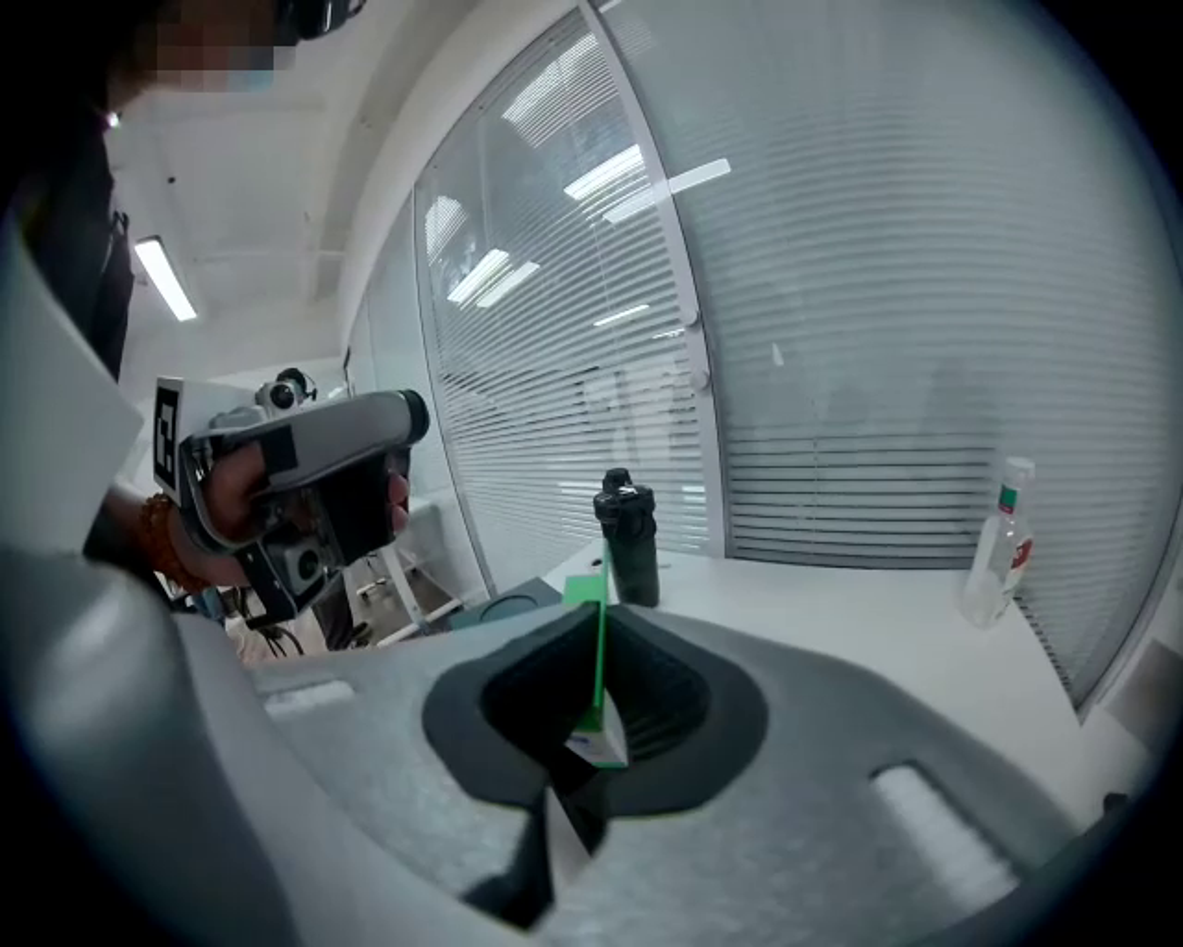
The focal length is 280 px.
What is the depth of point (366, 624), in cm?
148.9
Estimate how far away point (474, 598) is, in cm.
156.7
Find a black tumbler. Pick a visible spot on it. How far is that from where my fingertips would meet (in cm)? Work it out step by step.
Where the fingertips would meet: pixel (576, 595), depth ≈ 10.7 cm
Black tumbler: pixel (625, 504), depth ≈ 36.9 cm
Forward = object depth − fingertip depth = 36.9 − 10.7 = 26.2 cm
Right of the fingertips ≈ 4.9 cm
Down from the fingertips ≈ 0.0 cm
Distance = √(forward² + right² + down²) = √(26.2² + 4.9² + 0.0²) = 26.7 cm
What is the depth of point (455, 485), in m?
1.228
